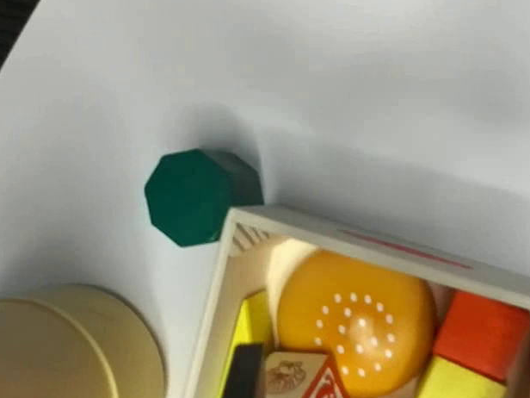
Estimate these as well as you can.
Input: Should the camera swing right or left to bring the yellow block seen at [459, 396] toward the centre of the view?
Output: right
Input: In a horizontally mirrored copy of this shot, the green block seen at [203, 183] sits on which side of the yellow block seen at [459, 396], left or right?
Output: right
